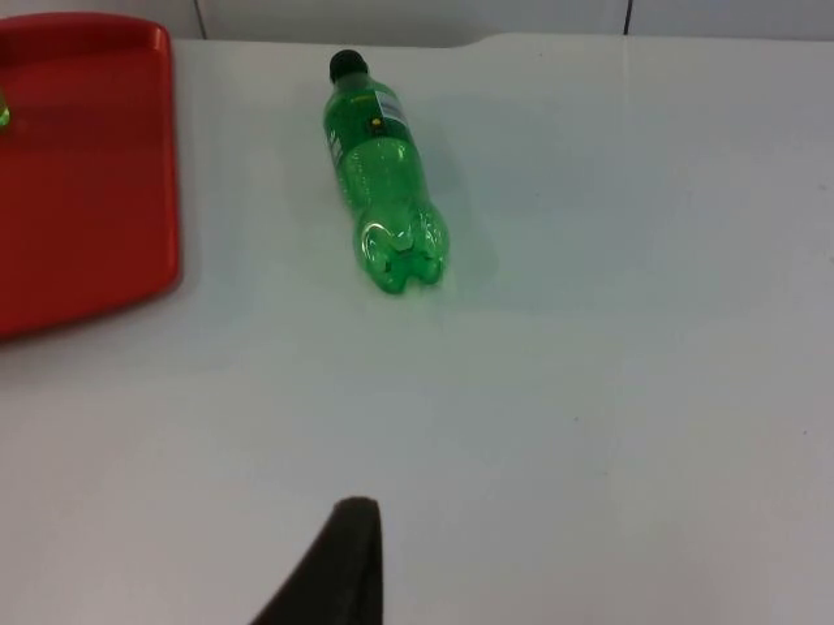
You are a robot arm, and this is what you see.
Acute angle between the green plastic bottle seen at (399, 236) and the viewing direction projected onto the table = 11 deg
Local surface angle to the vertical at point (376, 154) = 72 deg
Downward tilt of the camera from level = 48 deg
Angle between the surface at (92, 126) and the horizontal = 0 deg
